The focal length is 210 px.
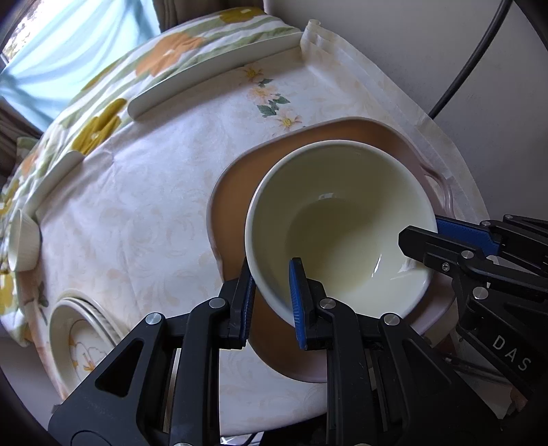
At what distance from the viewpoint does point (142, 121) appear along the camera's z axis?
0.659 ft

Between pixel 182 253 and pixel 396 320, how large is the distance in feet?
0.513

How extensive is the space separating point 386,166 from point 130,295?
8.83 inches

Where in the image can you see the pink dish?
(233, 195)

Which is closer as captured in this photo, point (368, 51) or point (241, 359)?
point (241, 359)

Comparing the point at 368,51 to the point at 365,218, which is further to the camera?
the point at 368,51

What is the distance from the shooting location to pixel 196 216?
166mm

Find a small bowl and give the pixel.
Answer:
[22, 240]

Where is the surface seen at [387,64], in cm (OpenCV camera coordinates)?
(33.1, -43.0, 44.3)

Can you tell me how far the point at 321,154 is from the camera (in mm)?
106

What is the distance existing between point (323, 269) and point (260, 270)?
0.050 metres

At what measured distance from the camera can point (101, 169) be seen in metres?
0.188

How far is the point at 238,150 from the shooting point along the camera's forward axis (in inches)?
7.21

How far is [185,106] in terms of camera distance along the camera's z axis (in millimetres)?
204

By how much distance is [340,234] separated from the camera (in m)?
0.125

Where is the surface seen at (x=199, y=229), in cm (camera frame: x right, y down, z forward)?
(-6.2, 1.6, 16.3)

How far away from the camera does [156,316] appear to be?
0.061m

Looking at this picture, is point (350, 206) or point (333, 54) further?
point (333, 54)

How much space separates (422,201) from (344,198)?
0.048m
